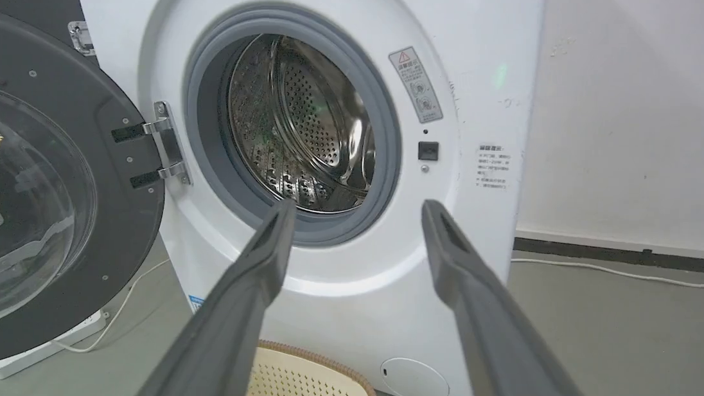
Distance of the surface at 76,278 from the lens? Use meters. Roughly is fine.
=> Approximately 0.45 meters.
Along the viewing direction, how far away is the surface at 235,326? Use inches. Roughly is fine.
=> Somewhere near 3 inches.
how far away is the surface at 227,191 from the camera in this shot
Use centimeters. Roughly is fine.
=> 52 centimeters.
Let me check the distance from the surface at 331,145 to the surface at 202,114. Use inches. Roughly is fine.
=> Straight line: 15 inches.
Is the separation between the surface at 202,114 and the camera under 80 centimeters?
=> Yes.
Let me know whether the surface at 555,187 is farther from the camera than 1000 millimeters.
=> No.
